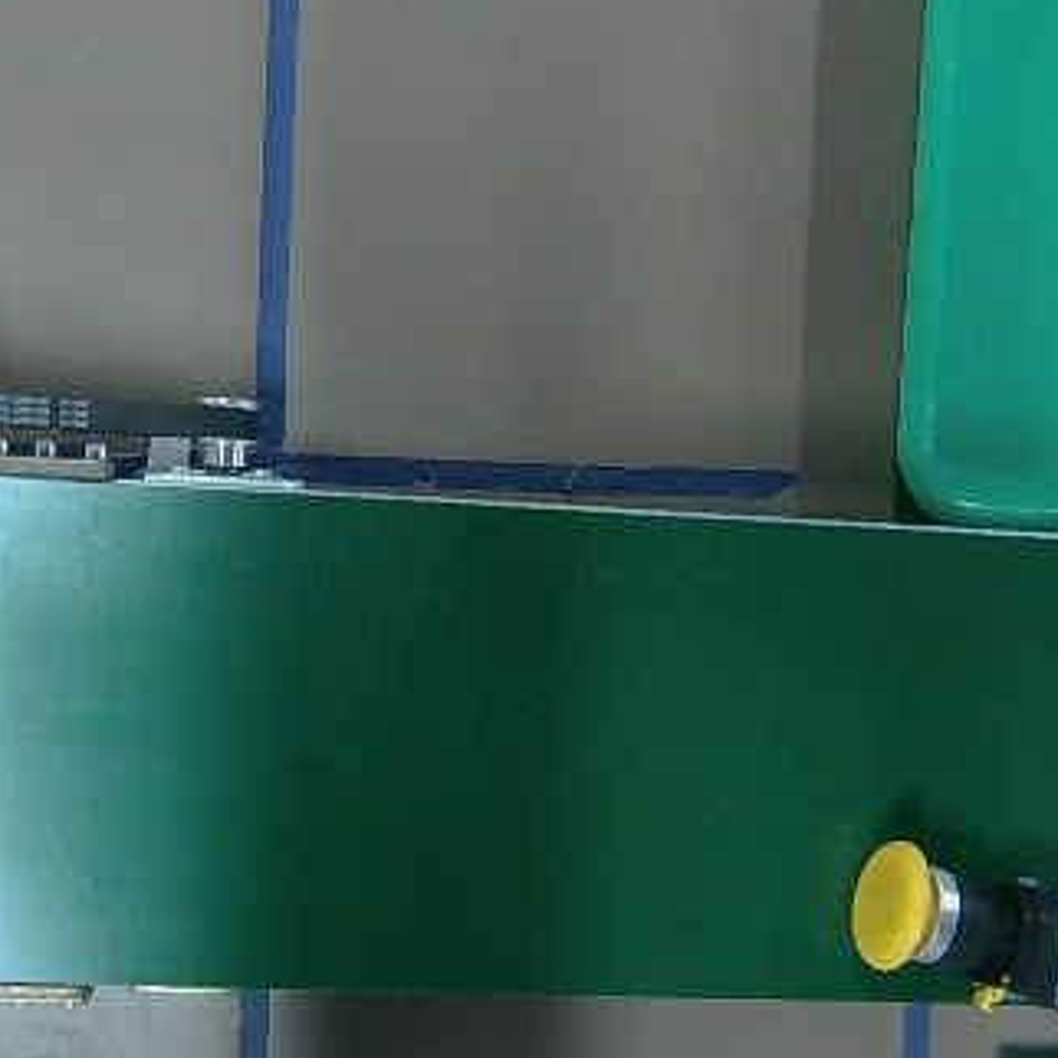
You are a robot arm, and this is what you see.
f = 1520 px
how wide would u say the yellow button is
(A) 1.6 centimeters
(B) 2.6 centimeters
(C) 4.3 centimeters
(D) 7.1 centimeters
(B)
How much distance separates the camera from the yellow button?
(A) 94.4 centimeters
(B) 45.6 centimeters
(B)
